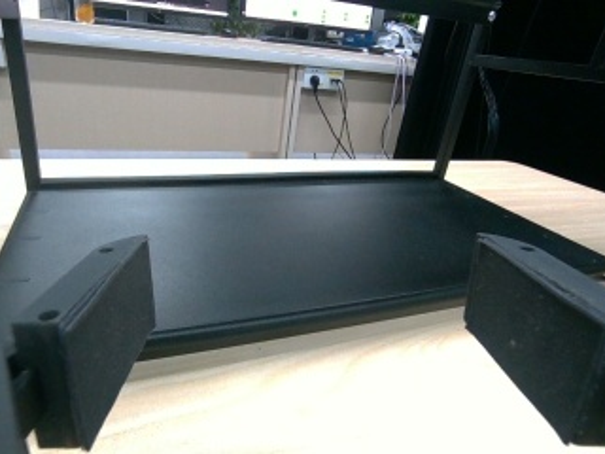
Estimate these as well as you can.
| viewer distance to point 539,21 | 110 cm |
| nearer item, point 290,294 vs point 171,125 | point 290,294 |
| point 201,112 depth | 137 cm |
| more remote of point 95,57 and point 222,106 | point 222,106 |
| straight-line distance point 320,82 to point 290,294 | 139 cm |
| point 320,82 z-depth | 147 cm |
